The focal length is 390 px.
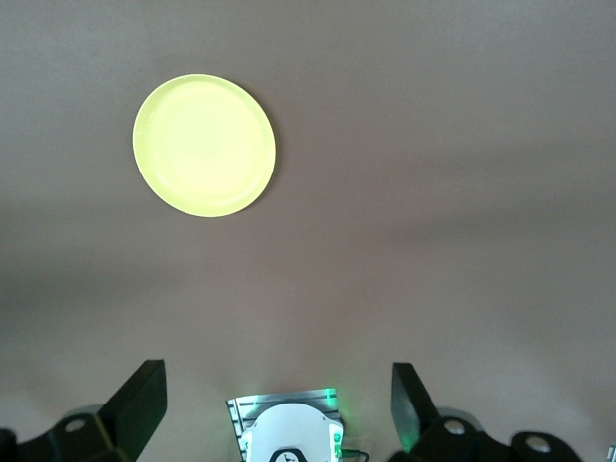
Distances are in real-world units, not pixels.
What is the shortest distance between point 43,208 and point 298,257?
37.1cm

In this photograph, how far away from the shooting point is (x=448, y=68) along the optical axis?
0.48 metres

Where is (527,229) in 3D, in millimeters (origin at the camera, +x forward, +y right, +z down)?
(568, 327, -2)

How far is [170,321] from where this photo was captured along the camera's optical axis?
0.62 meters

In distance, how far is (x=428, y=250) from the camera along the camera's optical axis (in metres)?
0.58

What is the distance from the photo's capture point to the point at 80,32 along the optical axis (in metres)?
0.46

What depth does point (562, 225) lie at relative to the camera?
22.30 inches

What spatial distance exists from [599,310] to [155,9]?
0.79m

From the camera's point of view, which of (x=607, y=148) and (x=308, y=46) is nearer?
(x=308, y=46)

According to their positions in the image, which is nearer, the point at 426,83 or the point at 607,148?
the point at 426,83

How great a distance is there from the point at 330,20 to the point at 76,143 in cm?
36.6

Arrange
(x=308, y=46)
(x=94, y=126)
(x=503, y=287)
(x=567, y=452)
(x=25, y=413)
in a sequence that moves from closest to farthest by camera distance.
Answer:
(x=567, y=452) → (x=308, y=46) → (x=94, y=126) → (x=503, y=287) → (x=25, y=413)

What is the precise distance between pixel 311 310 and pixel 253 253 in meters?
0.14

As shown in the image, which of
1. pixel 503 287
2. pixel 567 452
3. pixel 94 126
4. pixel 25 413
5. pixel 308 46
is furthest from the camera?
pixel 25 413

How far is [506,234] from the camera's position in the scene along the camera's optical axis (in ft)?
1.87

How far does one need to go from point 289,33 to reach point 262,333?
0.44 metres

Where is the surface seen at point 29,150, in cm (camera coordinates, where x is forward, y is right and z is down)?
(51.1, -37.4, -10.9)

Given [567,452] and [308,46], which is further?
[308,46]

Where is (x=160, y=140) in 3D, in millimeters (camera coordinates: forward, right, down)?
(504, -194, -119)

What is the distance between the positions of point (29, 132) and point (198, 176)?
0.23 m

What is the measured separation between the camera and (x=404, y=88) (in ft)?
1.61

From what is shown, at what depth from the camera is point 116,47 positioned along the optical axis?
467mm

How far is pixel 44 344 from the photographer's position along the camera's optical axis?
0.63m
